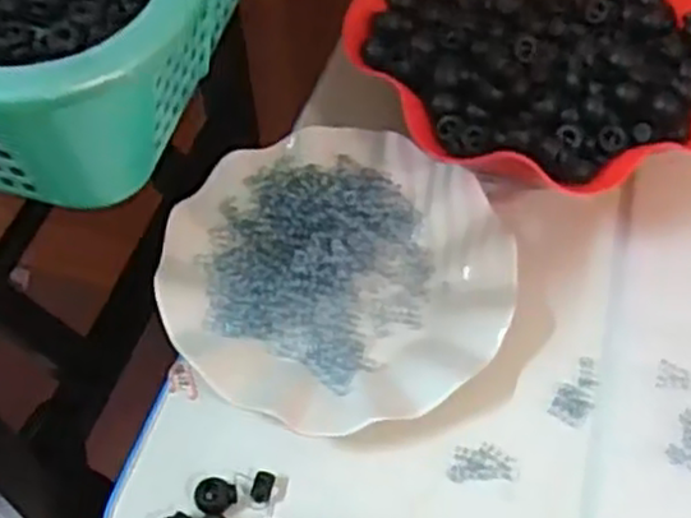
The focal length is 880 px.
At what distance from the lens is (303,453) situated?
42.7 cm

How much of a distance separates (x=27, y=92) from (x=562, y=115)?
0.927 ft

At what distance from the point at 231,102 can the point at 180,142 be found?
0.187ft

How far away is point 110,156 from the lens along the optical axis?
14.57 inches

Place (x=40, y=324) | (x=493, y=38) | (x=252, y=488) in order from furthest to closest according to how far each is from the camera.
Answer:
(x=40, y=324) → (x=493, y=38) → (x=252, y=488)

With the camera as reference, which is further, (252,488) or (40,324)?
(40,324)

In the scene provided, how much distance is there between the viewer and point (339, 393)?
43.2cm

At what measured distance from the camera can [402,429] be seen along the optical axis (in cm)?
43.2

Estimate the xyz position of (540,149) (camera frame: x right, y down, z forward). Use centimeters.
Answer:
(10.2, -5.4, 46.7)

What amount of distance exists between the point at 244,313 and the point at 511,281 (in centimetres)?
14.2

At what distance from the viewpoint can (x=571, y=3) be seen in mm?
541

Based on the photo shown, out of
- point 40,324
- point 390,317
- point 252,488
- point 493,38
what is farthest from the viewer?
point 40,324

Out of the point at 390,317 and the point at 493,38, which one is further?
the point at 493,38

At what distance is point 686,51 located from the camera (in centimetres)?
52.1

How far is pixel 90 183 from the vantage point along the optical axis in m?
0.375

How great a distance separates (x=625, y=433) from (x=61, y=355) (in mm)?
374

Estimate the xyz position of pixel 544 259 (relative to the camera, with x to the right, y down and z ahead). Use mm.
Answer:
(113, 2, 499)

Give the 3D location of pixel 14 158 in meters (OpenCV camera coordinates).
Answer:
(-0.127, -0.036, 0.355)

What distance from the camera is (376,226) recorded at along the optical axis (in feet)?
1.640

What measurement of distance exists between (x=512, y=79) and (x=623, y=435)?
203mm

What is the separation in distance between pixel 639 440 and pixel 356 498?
14.3 cm

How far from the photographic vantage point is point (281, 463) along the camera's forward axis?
1.387 feet

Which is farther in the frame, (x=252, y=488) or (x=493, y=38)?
(x=493, y=38)
